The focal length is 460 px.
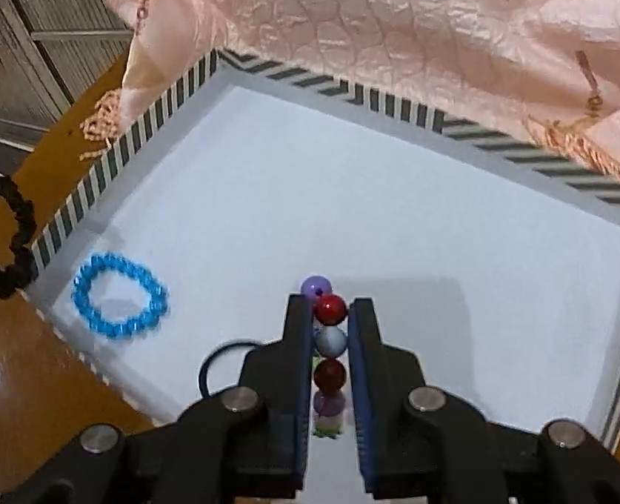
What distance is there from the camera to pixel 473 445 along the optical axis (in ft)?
0.22

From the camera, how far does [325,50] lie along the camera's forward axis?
1.072ft

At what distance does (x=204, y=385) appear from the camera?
232 millimetres

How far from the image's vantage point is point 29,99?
1.31 meters

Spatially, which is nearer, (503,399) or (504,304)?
(503,399)

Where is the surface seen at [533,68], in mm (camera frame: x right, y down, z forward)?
(150, -119, 259)

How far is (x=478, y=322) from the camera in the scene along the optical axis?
0.745ft

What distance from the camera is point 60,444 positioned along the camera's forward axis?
8.91 inches

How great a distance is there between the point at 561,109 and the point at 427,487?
297mm

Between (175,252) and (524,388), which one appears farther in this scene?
(175,252)

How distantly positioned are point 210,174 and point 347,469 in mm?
205

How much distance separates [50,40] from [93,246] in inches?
40.94

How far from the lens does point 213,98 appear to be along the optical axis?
0.33m

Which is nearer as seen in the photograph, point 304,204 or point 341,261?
point 341,261

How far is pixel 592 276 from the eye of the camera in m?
0.23

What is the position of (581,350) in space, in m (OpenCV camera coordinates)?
(0.144, 0.057, 0.209)

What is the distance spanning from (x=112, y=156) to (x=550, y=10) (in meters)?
0.32
